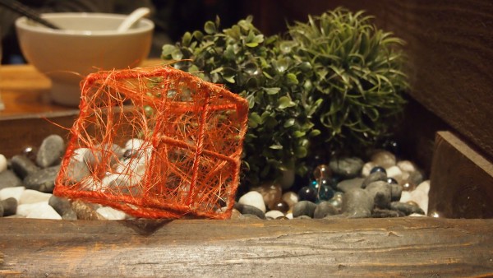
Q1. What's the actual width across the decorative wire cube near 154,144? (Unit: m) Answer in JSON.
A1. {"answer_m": 0.115}

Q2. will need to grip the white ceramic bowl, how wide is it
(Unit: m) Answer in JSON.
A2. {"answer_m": 0.140}

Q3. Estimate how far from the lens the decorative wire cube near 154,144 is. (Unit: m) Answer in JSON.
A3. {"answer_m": 0.707}

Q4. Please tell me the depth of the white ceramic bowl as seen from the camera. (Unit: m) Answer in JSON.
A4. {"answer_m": 1.060}

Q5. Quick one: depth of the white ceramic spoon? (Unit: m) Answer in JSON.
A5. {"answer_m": 1.142}

